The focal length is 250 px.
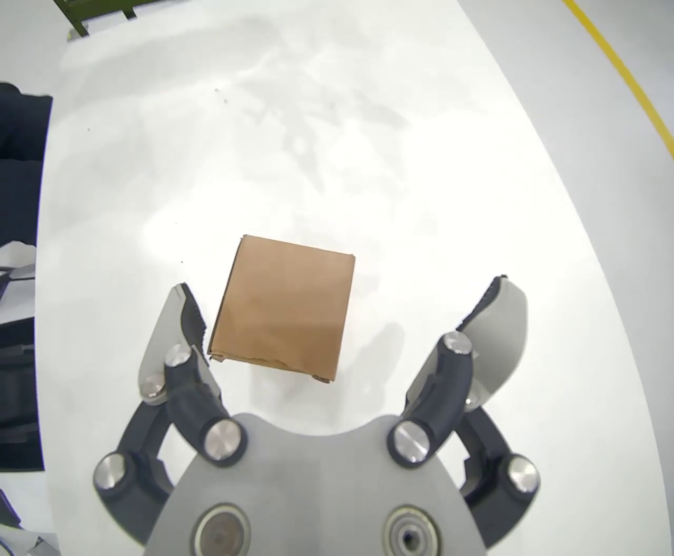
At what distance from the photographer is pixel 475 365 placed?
0.236ft

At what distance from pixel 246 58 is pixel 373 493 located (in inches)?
16.31

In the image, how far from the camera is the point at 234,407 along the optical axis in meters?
0.22

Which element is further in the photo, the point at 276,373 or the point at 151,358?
the point at 276,373

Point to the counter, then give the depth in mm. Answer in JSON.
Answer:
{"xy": [422, 158], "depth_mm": 263}

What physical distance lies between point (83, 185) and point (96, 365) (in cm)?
20.4

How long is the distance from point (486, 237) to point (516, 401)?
0.15m

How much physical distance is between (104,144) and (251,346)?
0.32m

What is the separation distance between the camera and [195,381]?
0.07 m

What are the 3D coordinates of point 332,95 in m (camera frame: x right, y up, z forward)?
(0.010, 0.198, 0.286)

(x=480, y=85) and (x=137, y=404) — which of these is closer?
(x=137, y=404)

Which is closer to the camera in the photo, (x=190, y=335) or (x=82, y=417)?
(x=190, y=335)

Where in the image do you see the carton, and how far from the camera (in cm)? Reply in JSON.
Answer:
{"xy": [285, 310], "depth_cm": 15.6}

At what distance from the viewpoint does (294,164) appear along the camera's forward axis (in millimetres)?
269

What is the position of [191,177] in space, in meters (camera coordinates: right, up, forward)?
(-0.144, 0.095, 0.271)

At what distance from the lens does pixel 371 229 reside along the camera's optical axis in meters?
0.25

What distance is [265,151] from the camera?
274 millimetres

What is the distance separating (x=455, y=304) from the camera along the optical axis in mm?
229

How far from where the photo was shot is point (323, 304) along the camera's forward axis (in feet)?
0.51
